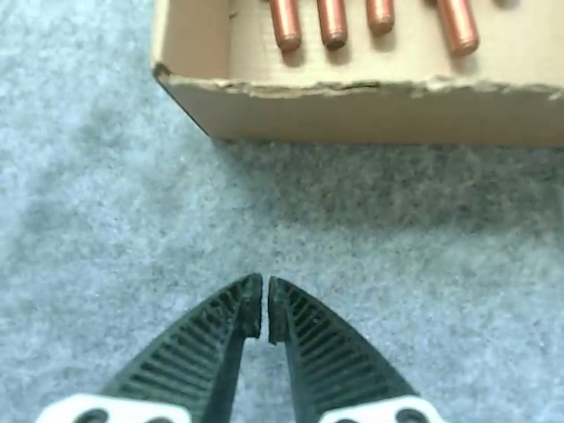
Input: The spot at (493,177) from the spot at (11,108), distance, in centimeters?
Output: ~18.6 centimeters
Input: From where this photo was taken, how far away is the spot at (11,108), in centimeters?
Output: ~15.9 centimeters
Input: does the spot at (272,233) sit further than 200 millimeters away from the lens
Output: no
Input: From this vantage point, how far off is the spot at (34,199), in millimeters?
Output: ~151 millimeters
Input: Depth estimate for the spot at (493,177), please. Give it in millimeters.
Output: ~138 millimeters
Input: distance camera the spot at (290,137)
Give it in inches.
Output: ~5.5 inches
